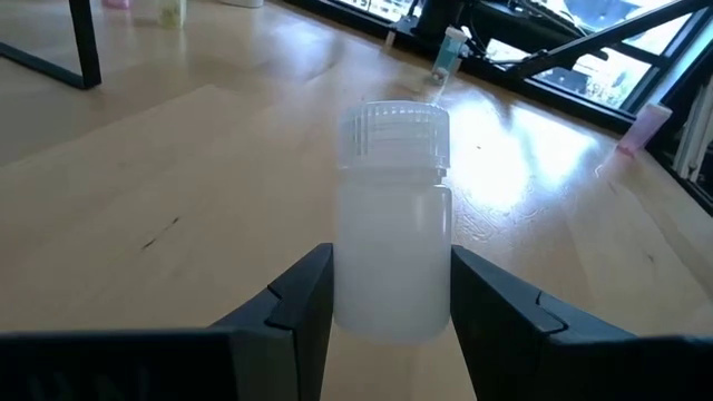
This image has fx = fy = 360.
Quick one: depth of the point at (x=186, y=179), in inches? roughly 7.1 in
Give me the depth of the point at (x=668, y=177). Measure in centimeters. roughly 43.6 cm
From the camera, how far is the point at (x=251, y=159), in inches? roughly 8.3 in
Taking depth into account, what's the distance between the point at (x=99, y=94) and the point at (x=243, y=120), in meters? roughly 0.084 m
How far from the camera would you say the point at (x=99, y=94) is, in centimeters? roughly 21.6 cm
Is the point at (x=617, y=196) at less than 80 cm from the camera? yes
